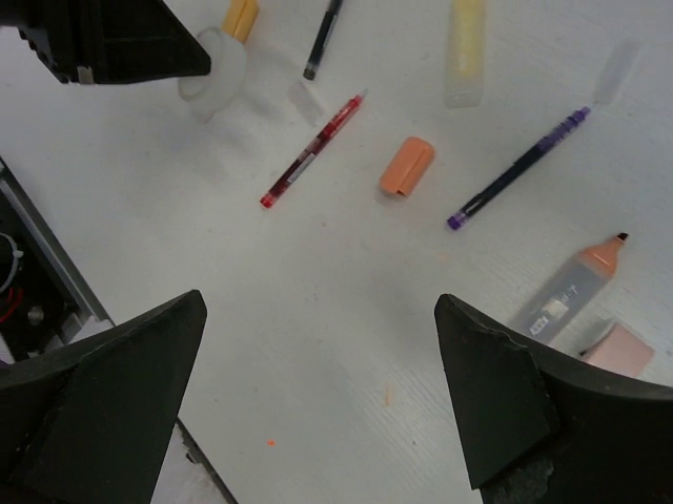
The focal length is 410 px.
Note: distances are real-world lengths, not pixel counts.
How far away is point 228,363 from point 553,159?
0.285 metres

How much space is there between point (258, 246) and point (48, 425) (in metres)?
0.274

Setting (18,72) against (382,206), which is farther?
(18,72)

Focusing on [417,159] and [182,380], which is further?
[417,159]

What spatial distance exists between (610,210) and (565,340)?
87 mm

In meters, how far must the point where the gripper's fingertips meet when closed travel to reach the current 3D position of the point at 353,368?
0.163

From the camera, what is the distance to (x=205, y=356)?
13.45 inches

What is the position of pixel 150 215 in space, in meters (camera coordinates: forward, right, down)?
(0.385, -0.175, -0.040)

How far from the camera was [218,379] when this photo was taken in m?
0.334

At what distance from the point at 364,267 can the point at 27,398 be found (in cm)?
25.3

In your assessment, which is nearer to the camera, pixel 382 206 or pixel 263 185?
pixel 382 206

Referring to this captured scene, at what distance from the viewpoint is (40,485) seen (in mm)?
71

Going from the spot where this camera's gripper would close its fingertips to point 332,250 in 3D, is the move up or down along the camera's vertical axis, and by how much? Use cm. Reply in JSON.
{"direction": "up", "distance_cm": 2.3}

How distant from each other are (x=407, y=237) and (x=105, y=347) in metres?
0.234

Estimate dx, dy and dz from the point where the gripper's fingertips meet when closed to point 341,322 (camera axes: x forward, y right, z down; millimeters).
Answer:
(157, 9, 31)

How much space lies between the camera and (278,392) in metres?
0.315

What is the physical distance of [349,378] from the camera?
0.977ft

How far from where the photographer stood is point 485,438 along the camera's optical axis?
0.344 ft

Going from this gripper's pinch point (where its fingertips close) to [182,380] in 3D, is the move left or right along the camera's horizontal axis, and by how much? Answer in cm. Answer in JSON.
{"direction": "left", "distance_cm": 4.4}

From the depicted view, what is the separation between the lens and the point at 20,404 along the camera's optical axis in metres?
0.063

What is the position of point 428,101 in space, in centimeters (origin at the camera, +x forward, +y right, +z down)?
(31.0, 6.9, -11.9)

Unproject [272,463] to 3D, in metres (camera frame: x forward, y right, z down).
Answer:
(0.308, -0.048, 0.155)

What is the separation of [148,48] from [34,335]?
1.053ft

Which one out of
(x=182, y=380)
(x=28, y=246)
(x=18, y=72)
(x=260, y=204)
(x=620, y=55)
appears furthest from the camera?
(x=18, y=72)

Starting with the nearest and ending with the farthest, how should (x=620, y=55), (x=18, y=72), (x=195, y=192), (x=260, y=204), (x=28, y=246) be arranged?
(x=620, y=55), (x=260, y=204), (x=195, y=192), (x=28, y=246), (x=18, y=72)

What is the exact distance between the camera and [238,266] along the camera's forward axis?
1.130 ft

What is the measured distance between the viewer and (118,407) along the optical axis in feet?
0.303
